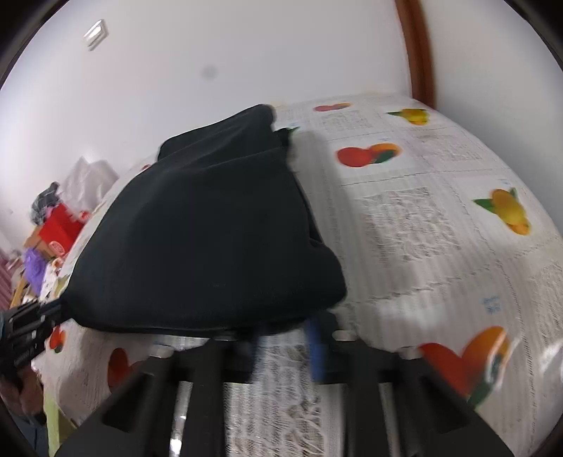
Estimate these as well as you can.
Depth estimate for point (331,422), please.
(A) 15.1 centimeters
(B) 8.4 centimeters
B
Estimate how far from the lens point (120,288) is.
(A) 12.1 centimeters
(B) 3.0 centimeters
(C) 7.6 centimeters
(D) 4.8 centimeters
A
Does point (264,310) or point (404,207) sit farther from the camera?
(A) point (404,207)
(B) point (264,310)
A
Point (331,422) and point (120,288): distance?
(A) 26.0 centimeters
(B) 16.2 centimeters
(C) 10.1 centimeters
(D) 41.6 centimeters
B
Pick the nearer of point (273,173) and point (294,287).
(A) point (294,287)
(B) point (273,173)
A
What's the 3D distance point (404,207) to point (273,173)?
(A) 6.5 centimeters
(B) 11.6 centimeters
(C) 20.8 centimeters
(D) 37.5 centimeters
B
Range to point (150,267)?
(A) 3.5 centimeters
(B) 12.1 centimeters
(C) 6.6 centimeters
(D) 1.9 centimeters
B
